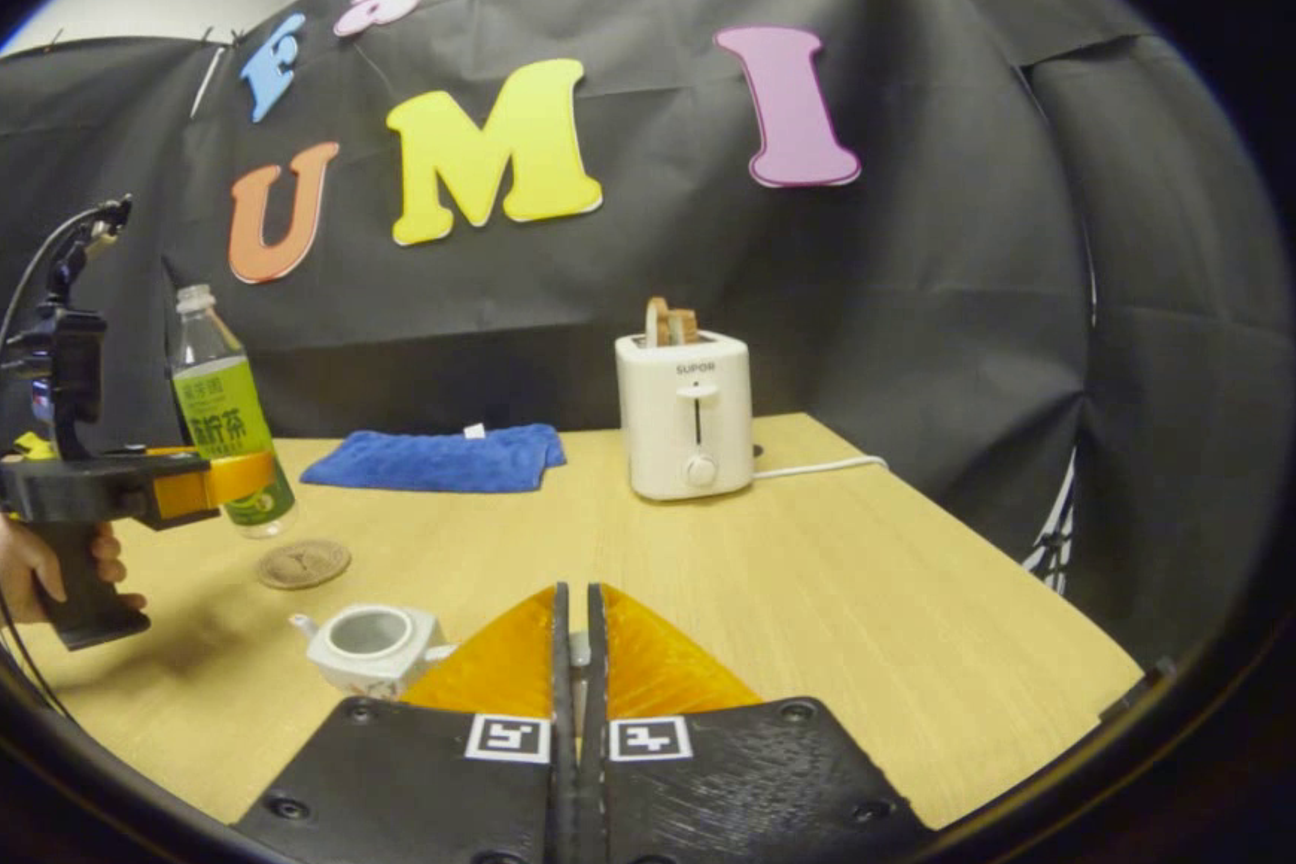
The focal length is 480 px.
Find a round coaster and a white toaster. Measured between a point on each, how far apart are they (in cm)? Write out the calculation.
Round coaster: at (313, 559), depth ≈ 33.7 cm
White toaster: at (683, 380), depth ≈ 41.3 cm
Gap in the image plane ≈ 36.7 cm
Depth gap = 41.3 - 33.7 = 7.6 cm
Distance = sqrt(gap in the image plane^2 + depth gap^2) = sqrt(36.7^2 + 7.6^2) = 37.5 cm
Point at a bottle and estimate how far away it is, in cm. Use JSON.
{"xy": [213, 380], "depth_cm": 21.9}
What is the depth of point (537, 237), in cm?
64.9
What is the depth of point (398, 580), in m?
0.321
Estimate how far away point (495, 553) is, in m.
0.367
